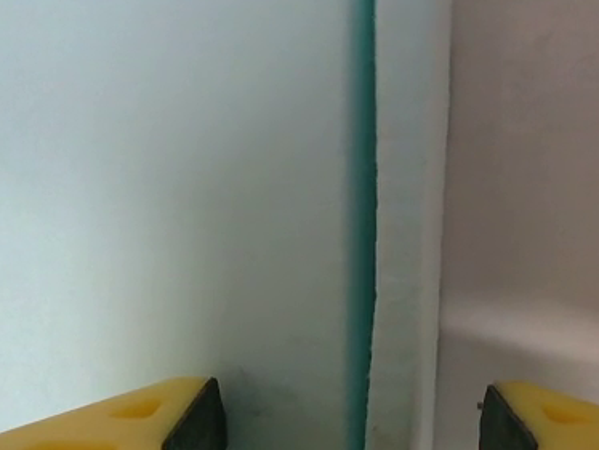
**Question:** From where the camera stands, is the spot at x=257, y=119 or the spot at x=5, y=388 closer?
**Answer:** The spot at x=257, y=119

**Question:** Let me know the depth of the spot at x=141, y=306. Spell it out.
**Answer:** Ten centimetres

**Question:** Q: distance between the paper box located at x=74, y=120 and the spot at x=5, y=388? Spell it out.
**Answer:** Five centimetres

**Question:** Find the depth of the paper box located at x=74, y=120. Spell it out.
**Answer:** Ten centimetres

